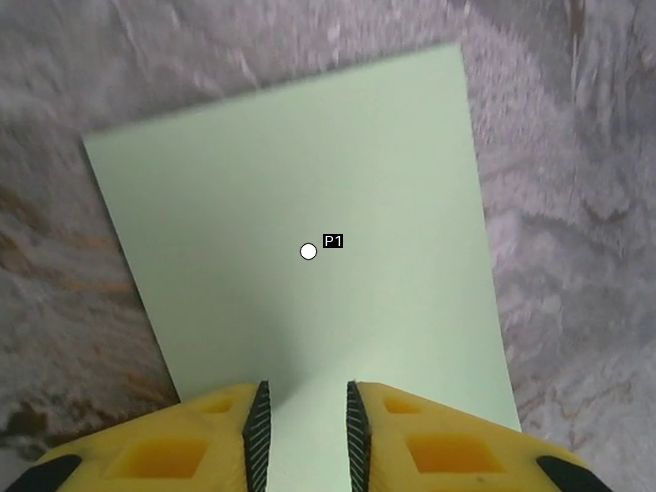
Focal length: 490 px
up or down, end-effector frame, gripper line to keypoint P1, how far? 0.9 inches up.
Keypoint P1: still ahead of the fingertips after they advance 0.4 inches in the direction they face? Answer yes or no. Yes.
